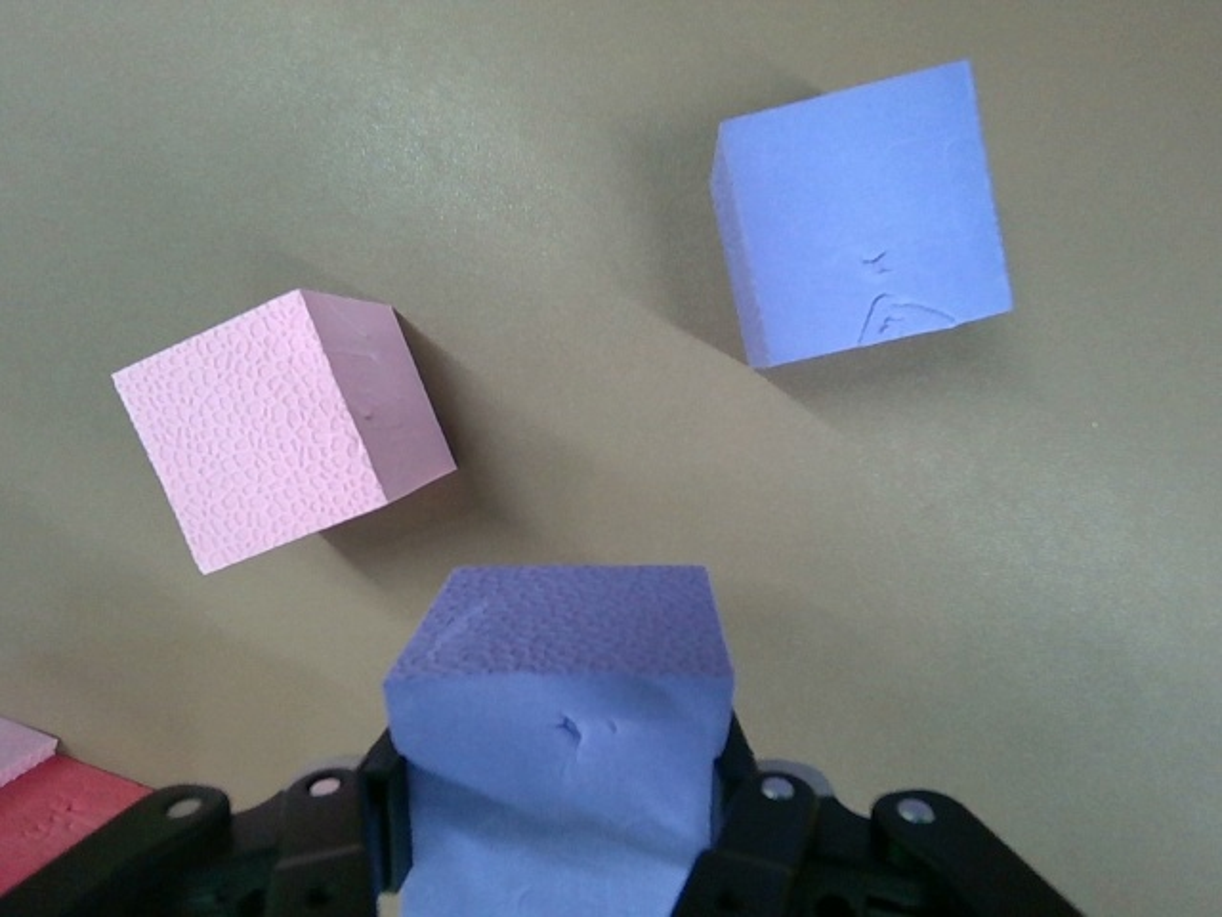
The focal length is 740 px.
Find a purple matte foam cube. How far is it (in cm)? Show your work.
Position in the image: (854, 191)
Endpoints: (832, 94), (886, 339)
Span in the image = √((886 − 832)² + (339 − 94)²) = 251 px
Real span ≈ 5.9 cm
Depth = focal length × real span ÷ span in the image = 740 × 5.9 ÷ 251 = 17.4 cm
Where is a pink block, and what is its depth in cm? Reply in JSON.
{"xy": [287, 421], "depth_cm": 19.6}
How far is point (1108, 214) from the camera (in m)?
0.228
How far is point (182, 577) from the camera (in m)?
0.273
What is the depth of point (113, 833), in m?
0.102
